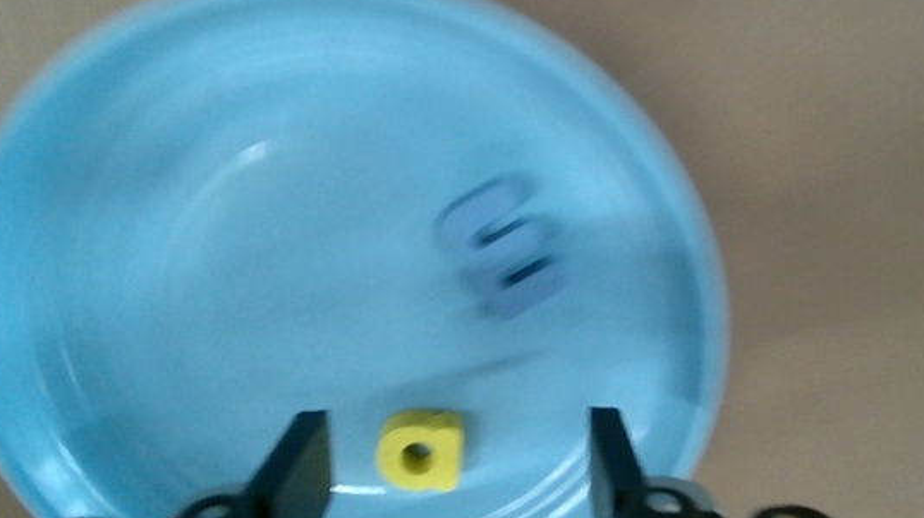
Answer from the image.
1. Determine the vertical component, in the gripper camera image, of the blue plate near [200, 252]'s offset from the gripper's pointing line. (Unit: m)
0.042 m up
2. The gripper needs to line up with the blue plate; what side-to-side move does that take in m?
0.074 m left
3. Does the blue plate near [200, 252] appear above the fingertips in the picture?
yes
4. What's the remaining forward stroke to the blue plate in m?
0.024 m
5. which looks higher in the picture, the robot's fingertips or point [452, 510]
the robot's fingertips
